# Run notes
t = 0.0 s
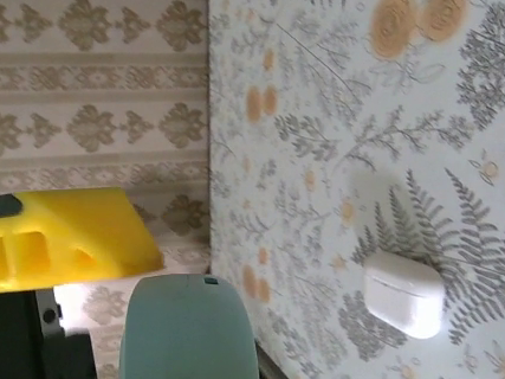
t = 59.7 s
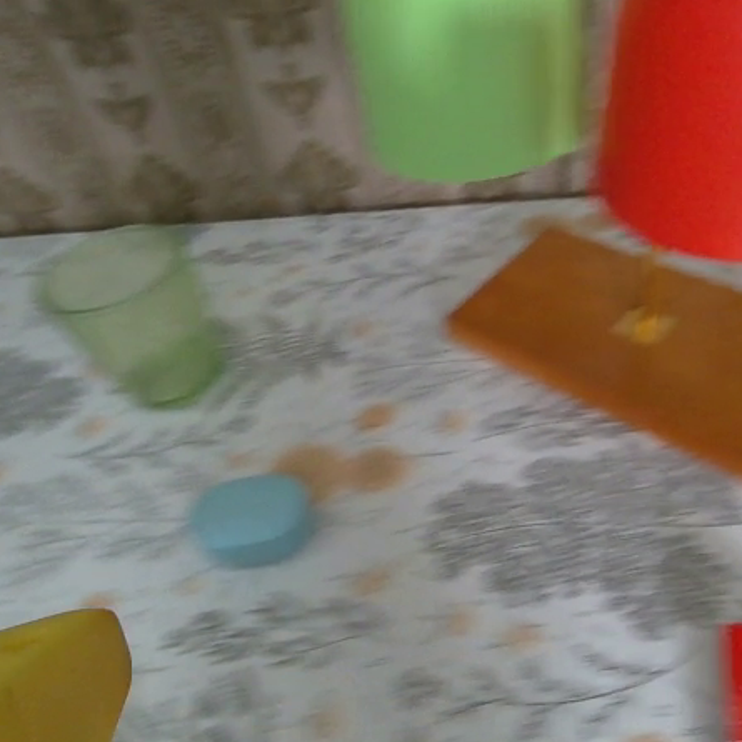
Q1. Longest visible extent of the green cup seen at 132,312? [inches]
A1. 4.3 inches

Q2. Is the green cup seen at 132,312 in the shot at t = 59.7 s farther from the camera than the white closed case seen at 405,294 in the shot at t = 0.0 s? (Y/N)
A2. Y

